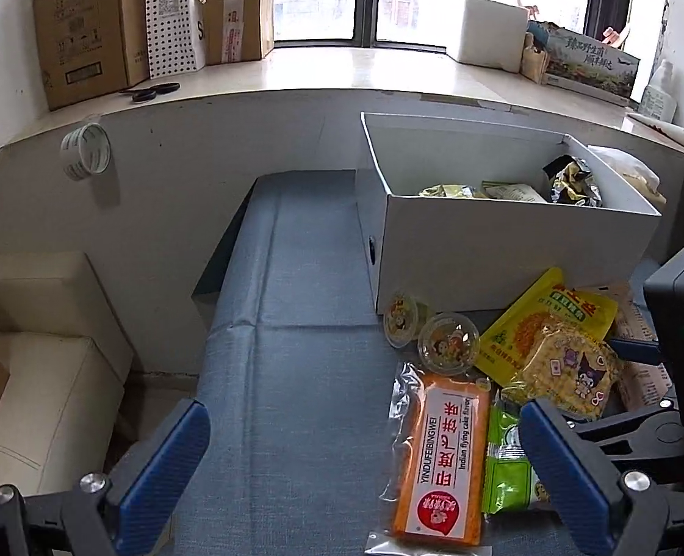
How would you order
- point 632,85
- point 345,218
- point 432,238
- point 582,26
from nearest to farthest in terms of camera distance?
point 432,238, point 345,218, point 632,85, point 582,26

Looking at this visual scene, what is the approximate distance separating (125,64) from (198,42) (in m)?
0.162

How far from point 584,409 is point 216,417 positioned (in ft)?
0.884

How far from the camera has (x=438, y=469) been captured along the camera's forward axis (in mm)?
211

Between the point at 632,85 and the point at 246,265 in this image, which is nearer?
the point at 246,265

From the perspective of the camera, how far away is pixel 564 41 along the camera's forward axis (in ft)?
2.052

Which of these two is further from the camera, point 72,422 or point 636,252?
point 72,422

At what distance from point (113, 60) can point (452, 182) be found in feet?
2.218

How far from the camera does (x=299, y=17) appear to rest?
84.7 centimetres

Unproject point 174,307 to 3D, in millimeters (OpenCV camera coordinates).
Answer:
(-351, 58, 728)

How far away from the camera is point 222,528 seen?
19.1 cm

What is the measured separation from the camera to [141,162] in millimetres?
518

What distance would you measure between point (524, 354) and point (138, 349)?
863 millimetres

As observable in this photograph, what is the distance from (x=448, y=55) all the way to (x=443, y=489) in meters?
1.014

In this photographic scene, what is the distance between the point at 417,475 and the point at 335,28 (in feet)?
3.452

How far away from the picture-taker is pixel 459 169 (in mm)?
450

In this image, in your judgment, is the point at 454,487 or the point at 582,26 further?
the point at 582,26

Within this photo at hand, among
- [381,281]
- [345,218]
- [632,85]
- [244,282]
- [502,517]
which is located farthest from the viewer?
[632,85]

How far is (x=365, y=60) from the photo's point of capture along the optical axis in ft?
2.238

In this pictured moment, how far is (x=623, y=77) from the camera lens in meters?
0.658

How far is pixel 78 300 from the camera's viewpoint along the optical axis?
1.964ft

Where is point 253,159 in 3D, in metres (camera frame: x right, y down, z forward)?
(-0.133, -0.177, 0.532)

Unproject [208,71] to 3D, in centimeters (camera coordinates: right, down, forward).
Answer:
(-26.6, -40.5, 62.6)
